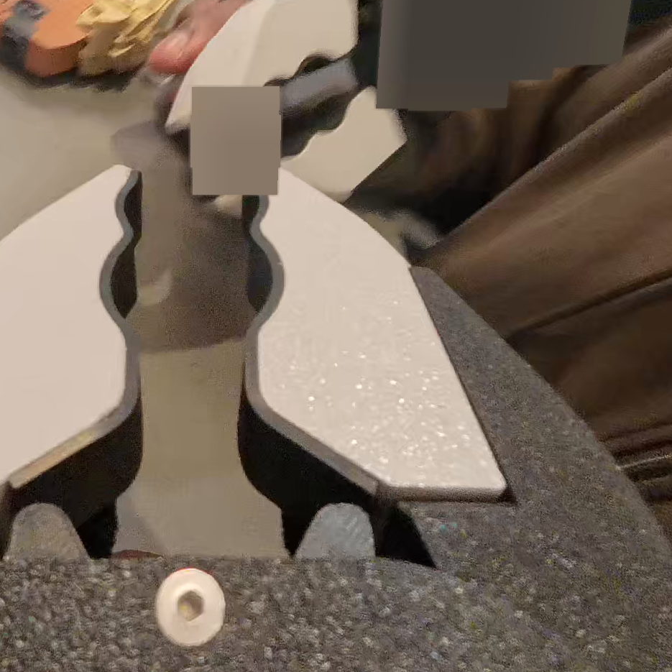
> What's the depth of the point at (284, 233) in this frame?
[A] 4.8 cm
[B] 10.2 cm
B
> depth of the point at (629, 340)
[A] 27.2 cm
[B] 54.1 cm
A
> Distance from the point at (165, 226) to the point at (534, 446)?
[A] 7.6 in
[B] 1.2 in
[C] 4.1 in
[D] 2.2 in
A
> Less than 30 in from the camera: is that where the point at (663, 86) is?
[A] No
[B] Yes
B
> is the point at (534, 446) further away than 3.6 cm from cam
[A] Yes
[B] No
A
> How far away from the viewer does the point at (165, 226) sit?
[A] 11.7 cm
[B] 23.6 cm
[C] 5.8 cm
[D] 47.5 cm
B
